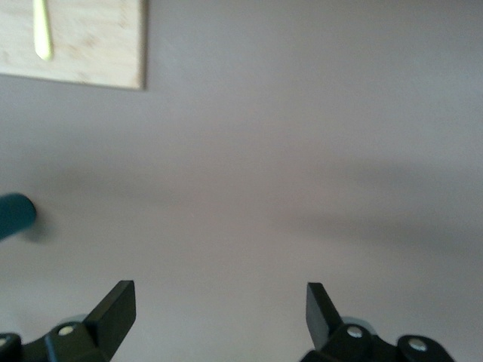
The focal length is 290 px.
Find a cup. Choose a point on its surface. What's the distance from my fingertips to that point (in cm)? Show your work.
Where the fingertips would meet: pixel (224, 288), depth ≈ 16.4 cm
Cup: pixel (15, 214), depth ≈ 52.9 cm
Ahead = object depth - fingertip depth = 52.9 - 16.4 = 36.5 cm
Right of the fingertips ≈ -40.6 cm
Down from the fingertips ≈ 0.0 cm
Distance = sqrt(ahead^2 + right^2 + down^2) = sqrt(36.5^2 + (-40.6)^2 + 0.0^2) = 54.6 cm
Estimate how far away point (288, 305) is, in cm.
53.2
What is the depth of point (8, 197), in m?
0.538
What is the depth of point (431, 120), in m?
0.416
